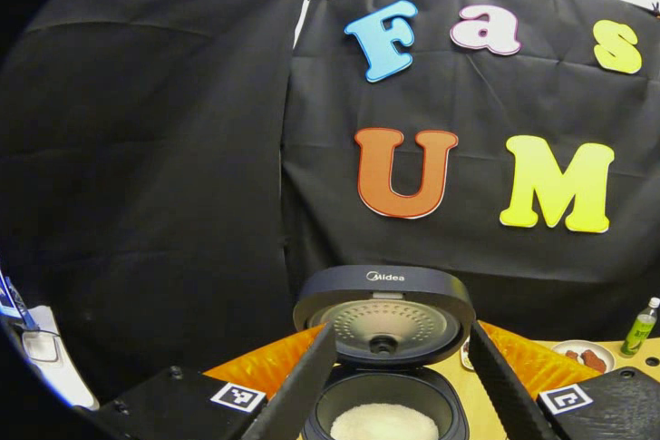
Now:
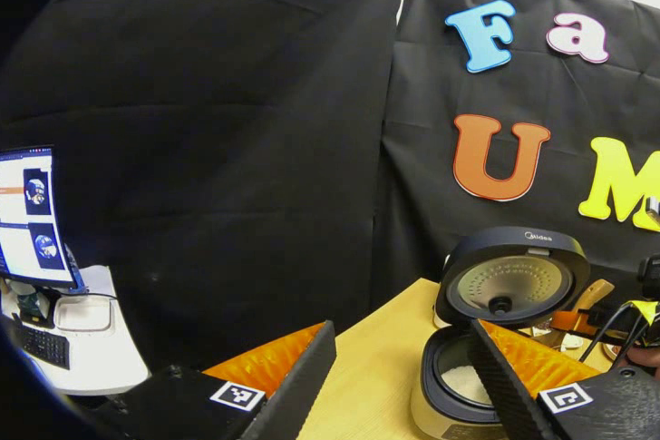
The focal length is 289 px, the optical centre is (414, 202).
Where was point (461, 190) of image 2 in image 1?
[368, 211]
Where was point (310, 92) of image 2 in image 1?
[201, 121]
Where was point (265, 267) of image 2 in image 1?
[180, 305]
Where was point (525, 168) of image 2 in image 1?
[433, 180]
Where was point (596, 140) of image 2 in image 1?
[511, 140]
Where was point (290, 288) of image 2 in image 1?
[211, 324]
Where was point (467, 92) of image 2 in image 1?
[368, 103]
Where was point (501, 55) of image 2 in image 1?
[402, 60]
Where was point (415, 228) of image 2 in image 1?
[328, 253]
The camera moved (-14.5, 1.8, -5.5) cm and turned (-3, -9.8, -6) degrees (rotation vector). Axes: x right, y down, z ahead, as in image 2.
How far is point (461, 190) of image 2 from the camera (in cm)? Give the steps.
Same point in image 1: (368, 211)
Lens distortion: small
With the camera's turn undone = (368, 211) rotated by (3, 9.8, 6) degrees = (418, 194)
Disparity in x = 418 − 461 = -43 px
Pixels from centre = 418 − 414 = 4 px
Depth = (focal length × move right − pixels from centre × move ahead) / disparity = (289 × (-14.5) − 4 × (-5.5)) / (-43) = (-4190.5 − (-22)) / (-43) = -4168.5 / (-43) = 96.9 cm
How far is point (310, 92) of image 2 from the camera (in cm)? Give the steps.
Same point in image 1: (201, 121)
Lens distortion: too large to triangulate
Depth by eye ≈ 72.7 cm
